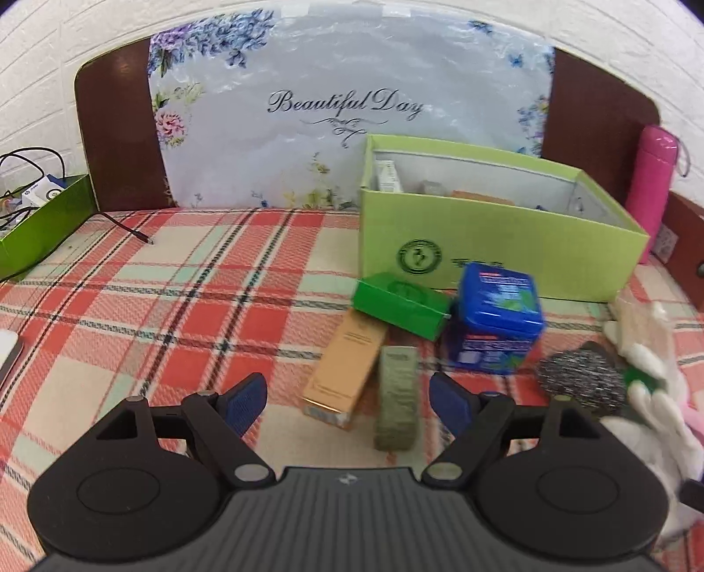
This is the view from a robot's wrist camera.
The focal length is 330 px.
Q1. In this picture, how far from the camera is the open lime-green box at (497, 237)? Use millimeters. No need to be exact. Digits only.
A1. 232

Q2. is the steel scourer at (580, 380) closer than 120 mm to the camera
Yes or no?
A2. no

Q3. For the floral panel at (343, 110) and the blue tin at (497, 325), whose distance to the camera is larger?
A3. floral panel

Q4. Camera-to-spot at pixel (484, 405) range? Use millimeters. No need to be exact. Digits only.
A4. 100

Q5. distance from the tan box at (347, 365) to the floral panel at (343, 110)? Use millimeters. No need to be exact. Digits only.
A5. 281

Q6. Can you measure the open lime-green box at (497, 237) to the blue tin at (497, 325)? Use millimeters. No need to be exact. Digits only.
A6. 84

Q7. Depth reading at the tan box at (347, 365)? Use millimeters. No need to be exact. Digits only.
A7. 193

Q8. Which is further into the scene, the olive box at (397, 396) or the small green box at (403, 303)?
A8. small green box

